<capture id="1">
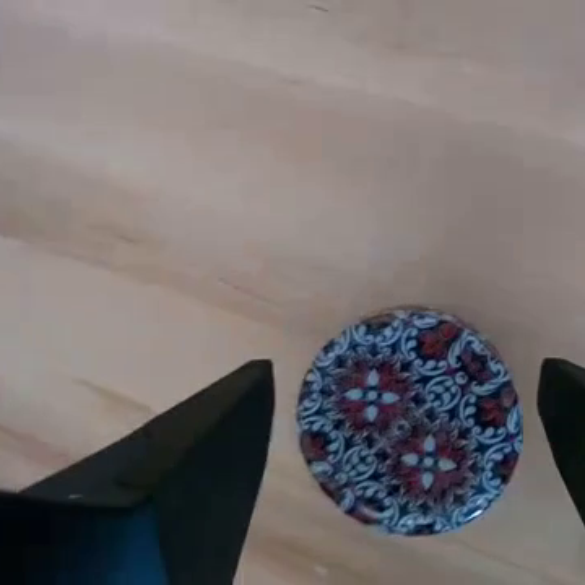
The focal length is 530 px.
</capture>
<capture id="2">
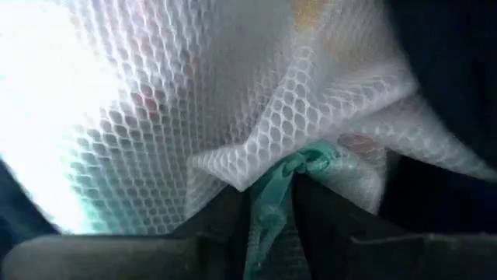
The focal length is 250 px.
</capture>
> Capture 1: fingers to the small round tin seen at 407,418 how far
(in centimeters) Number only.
3.6
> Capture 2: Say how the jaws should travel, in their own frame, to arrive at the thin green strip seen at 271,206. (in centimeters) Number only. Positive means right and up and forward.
(-0.2, +0.0, -1.5)
